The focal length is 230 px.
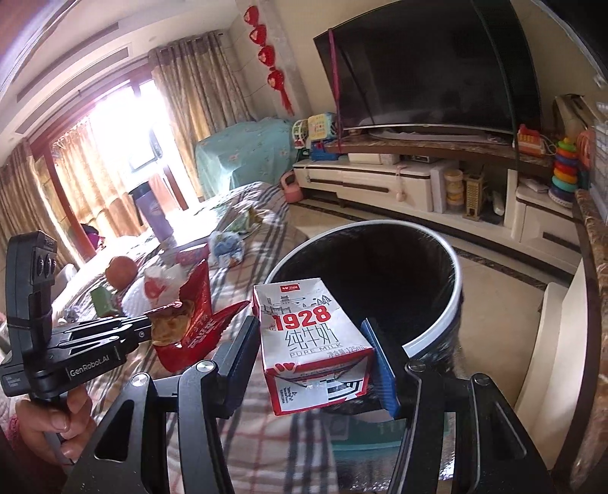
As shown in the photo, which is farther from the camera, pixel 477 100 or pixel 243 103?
pixel 243 103

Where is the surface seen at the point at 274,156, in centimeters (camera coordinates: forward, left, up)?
(171.7, 27.7, 83.1)

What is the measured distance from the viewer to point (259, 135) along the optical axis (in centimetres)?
173.9

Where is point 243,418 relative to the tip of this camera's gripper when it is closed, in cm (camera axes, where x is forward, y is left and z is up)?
(2.7, 5.5, -9.4)

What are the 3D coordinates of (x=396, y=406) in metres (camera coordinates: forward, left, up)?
(0.064, -0.029, -0.049)

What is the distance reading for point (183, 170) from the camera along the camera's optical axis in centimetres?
217.2

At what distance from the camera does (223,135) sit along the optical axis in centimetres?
198.1

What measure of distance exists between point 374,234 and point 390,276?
0.062 m

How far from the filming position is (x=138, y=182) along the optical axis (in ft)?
9.426

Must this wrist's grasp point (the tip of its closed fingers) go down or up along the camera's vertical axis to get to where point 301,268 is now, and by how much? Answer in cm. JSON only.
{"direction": "up", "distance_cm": 2.8}

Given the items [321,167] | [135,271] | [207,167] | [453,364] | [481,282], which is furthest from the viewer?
[207,167]

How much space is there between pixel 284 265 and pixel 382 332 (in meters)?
0.193

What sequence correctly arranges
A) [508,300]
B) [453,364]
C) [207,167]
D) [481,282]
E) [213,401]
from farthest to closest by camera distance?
[207,167] > [481,282] > [508,300] > [453,364] > [213,401]

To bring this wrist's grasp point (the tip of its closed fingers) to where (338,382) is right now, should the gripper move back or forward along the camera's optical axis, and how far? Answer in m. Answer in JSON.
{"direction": "back", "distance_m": 0.034}

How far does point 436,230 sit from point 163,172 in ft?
8.857

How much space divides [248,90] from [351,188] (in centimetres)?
202.9

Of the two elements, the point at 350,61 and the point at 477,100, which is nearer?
the point at 477,100

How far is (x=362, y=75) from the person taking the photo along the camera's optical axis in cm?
99.5

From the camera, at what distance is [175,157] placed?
2.077 m

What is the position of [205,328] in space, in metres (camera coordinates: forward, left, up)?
(0.140, 0.069, -0.044)

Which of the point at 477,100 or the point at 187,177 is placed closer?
the point at 477,100

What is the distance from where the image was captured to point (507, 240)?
704 millimetres

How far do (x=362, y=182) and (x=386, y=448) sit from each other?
1246mm

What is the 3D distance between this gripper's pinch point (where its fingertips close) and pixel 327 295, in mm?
22

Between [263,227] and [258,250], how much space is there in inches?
3.83

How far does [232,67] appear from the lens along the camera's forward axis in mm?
1939

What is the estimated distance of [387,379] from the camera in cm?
7.6
